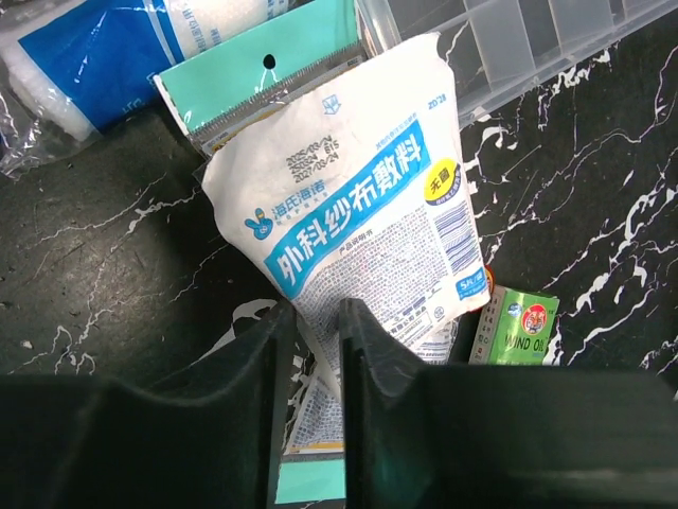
Operator: Which is more close to camera, pixel <517, 192> or pixel <376, 119>?
Robot: pixel <376, 119>
Operator: From the camera's point of view, is pixel <284, 318> or pixel <392, 252> farther away?
Robot: pixel <392, 252>
Operator: distance from camera to pixel <520, 122>?
Robot: 200mm
Operator: Looking at this photo, what's the depth of pixel <122, 192>?
Robot: 146mm
Operator: Range to pixel <506, 328>?
Robot: 197mm
